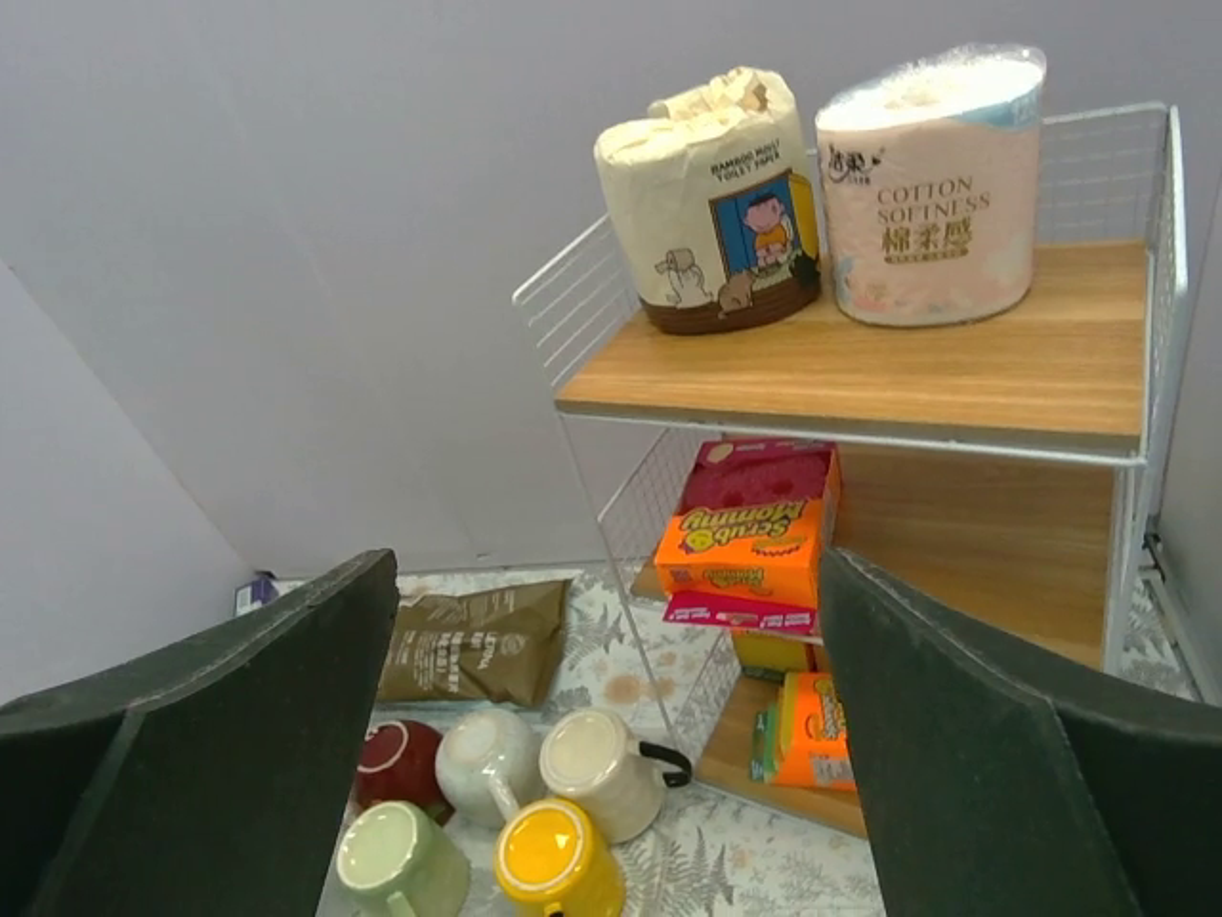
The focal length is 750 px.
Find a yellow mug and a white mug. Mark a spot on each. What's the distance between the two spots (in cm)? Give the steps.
Yellow mug: at (558, 868), depth: about 56.1 cm
White mug: at (596, 765), depth: about 61.6 cm
Offset across the image: about 6.3 cm
Depth offset = 61.6 - 56.1 = 5.5 cm
Distance = sqrt(offset across the image^2 + depth offset^2) = sqrt(6.3^2 + 5.5^2) = 8.4 cm
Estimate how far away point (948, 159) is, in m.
0.342
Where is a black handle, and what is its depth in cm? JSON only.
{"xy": [676, 778], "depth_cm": 64.5}
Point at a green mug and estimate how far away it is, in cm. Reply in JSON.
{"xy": [401, 868], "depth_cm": 59.2}
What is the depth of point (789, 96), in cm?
42.1
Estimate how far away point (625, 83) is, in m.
0.616
